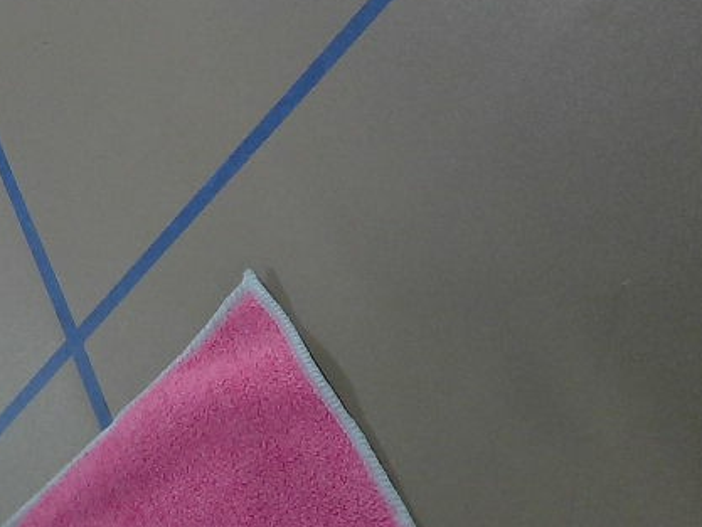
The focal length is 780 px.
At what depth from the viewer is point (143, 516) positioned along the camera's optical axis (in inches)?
14.75

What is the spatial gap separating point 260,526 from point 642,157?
8.37 inches

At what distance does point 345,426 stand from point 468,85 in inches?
5.78

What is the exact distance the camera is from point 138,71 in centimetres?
42.8

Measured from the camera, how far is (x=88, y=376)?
1.367ft

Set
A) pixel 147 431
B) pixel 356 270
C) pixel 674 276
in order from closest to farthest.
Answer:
pixel 674 276 → pixel 356 270 → pixel 147 431

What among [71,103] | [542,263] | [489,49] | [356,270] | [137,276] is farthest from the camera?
[71,103]

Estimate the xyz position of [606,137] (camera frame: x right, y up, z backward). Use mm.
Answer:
(91, 45, -281)

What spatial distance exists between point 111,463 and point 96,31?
0.253 m

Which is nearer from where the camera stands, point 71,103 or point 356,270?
point 356,270

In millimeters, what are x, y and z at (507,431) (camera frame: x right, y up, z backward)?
(56, -60, -287)

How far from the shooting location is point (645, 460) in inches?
10.29

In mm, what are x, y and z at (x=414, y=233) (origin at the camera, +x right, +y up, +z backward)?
(26, 12, -318)

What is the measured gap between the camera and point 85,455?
1.318 feet

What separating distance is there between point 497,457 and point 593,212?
0.307 feet

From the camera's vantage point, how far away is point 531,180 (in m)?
0.294

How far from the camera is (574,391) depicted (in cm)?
27.6

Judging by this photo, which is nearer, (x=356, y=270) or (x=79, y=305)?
(x=356, y=270)

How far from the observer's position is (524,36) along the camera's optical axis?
0.993 feet

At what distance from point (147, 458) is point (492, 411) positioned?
0.173 metres

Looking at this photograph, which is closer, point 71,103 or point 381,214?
point 381,214

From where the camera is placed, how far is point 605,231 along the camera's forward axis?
0.909 ft

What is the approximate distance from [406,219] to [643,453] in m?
0.122
